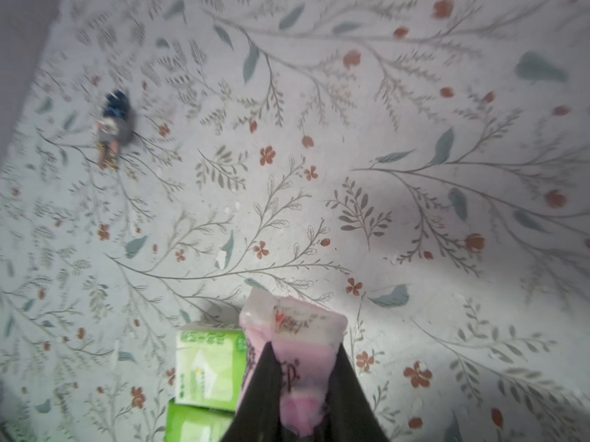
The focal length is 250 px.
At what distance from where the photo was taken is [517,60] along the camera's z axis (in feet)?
0.55

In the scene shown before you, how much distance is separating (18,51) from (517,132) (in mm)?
670

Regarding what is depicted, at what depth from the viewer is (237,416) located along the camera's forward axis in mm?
63

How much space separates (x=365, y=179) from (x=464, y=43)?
11.9cm

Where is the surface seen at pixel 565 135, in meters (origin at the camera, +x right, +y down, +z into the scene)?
(0.177, -0.052, 0.155)

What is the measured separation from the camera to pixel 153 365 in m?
0.24

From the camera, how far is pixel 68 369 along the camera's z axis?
11.09 inches

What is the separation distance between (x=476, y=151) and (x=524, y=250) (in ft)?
0.22

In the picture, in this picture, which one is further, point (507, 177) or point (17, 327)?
point (17, 327)

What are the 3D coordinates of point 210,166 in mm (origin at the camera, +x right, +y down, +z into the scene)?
(-83, -50, 246)

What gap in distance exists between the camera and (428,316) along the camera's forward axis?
0.17 metres

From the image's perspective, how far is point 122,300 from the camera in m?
0.27

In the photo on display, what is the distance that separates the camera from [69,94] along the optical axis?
330 mm

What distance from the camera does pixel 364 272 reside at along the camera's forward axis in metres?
0.19

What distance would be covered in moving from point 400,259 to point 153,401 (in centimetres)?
25.7

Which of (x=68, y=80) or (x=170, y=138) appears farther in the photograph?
(x=68, y=80)

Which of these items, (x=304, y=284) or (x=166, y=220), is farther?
(x=166, y=220)
